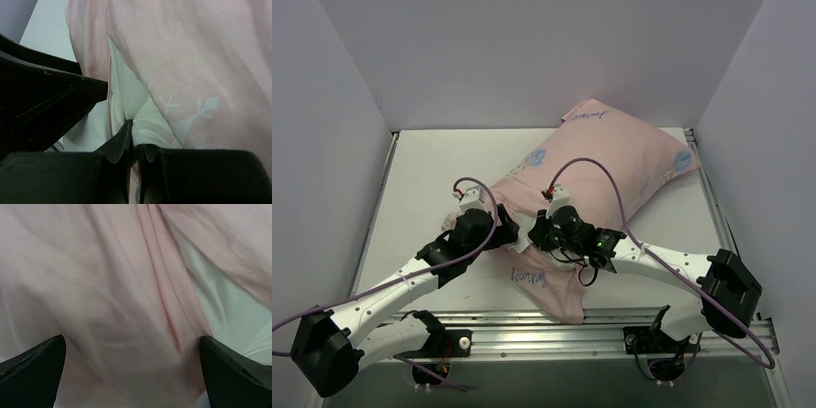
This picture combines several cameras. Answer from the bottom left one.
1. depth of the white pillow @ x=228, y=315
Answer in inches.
5.8 inches.
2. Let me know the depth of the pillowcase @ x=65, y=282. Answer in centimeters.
14.1 centimeters.
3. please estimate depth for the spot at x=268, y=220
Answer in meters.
0.134 meters.
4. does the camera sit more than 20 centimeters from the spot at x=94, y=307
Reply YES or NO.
NO.
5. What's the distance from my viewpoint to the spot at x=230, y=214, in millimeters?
130 millimeters.
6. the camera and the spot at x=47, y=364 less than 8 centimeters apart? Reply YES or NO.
NO.
